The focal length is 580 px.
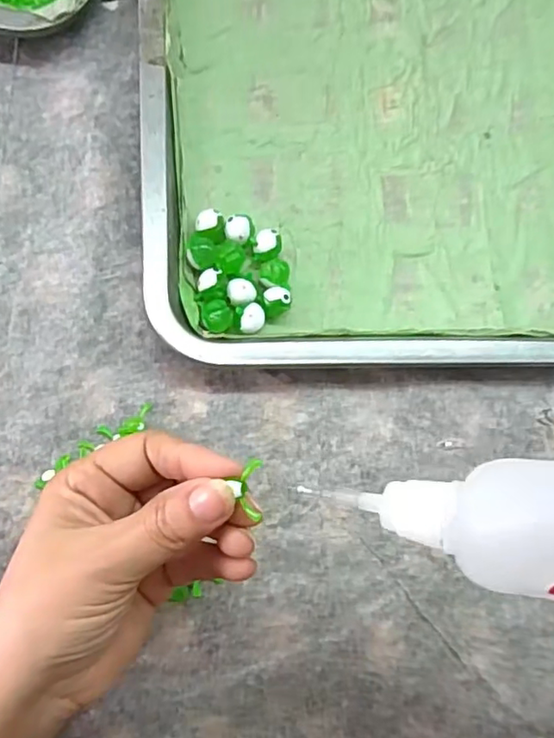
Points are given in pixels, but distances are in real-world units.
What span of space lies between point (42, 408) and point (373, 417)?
167 mm

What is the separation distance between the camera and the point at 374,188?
1.129 ft

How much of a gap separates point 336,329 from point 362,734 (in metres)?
0.197

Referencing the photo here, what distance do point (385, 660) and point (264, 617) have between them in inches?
2.46

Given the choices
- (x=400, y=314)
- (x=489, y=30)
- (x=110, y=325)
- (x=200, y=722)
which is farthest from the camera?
(x=489, y=30)

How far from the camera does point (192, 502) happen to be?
184 millimetres

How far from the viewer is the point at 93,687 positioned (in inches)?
7.63

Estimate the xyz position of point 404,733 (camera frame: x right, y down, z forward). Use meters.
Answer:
(0.060, 0.174, 0.271)

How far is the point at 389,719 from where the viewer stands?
27.0 centimetres

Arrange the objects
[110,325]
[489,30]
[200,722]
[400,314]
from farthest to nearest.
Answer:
[489,30]
[400,314]
[110,325]
[200,722]

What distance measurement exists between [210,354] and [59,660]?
15.2 cm

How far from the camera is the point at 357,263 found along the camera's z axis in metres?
0.330

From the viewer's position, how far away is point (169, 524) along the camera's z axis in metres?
0.185

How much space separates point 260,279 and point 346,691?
205 mm

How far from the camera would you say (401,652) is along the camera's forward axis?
281 mm

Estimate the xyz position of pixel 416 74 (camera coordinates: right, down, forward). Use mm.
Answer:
(73, -159, 366)

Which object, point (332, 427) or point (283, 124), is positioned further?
point (283, 124)

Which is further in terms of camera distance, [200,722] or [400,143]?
[400,143]

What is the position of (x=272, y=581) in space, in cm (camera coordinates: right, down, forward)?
(-0.3, 10.5, 27.6)

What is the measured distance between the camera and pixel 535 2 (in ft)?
1.286

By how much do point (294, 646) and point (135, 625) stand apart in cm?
9.0

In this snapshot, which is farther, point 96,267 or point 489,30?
point 489,30

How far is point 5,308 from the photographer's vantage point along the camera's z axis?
0.923ft
